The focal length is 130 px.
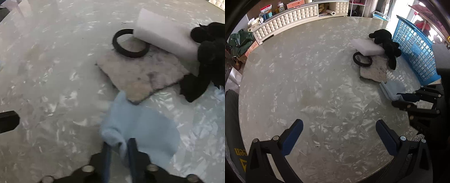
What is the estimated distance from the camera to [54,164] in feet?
0.296

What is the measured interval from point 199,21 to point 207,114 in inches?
6.73

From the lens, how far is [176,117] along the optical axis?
0.105 m

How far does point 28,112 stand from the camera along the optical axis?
11.0 cm

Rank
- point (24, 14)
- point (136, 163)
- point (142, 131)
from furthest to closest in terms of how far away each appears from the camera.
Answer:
point (24, 14), point (142, 131), point (136, 163)

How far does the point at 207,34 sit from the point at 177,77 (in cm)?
6.8

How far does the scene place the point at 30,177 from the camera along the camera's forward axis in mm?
84

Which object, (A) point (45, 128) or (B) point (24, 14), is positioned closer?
(A) point (45, 128)

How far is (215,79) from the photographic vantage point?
10.1 centimetres

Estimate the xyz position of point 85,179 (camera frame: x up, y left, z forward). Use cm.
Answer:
(-4.9, 1.6, 6.3)

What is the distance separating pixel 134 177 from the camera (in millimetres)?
64

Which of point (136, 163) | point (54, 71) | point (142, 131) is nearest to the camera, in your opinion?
point (136, 163)

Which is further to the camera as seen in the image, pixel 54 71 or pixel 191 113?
pixel 54 71

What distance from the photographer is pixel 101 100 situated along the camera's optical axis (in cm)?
11.2

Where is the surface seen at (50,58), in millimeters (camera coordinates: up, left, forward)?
(39, 69, 135)

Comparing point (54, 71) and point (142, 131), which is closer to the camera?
point (142, 131)

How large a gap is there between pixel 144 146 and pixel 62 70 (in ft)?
0.346

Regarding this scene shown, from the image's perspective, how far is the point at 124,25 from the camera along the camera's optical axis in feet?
0.505

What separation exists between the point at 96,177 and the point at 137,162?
0.094ft

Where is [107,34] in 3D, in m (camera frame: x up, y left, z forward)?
(0.067, 0.007, 0.146)

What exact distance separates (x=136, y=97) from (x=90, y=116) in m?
0.042

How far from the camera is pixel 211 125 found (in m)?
0.099

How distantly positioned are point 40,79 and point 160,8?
0.203 m
